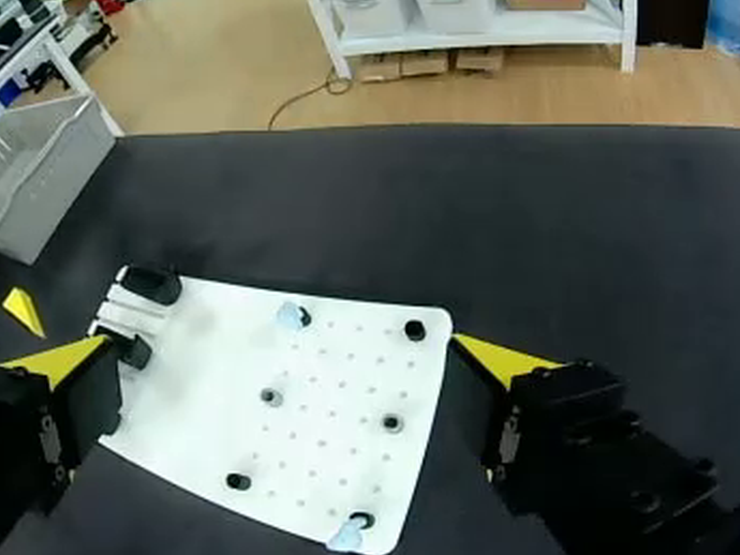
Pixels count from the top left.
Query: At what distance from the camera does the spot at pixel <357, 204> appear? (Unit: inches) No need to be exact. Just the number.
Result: 14
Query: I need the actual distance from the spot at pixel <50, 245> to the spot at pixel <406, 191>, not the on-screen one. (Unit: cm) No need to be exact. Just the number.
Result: 42
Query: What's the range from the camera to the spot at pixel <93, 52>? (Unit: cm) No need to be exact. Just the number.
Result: 292
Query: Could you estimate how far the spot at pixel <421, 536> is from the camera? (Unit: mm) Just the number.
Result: 227
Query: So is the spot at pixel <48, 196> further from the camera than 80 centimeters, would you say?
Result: Nope
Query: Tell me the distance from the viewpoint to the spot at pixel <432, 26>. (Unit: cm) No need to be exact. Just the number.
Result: 144
